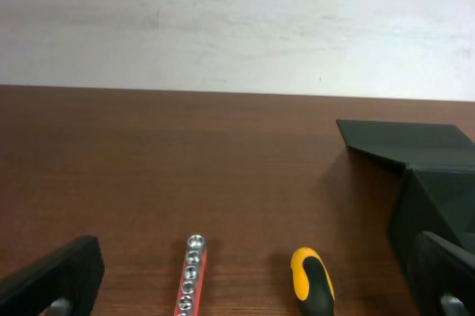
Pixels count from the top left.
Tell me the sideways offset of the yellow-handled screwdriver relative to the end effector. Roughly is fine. Estimate: 4 cm to the right.
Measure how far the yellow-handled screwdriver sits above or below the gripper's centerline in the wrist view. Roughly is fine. Moving 13 cm down aligns it.
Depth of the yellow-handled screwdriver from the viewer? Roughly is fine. Maybe 24 cm.
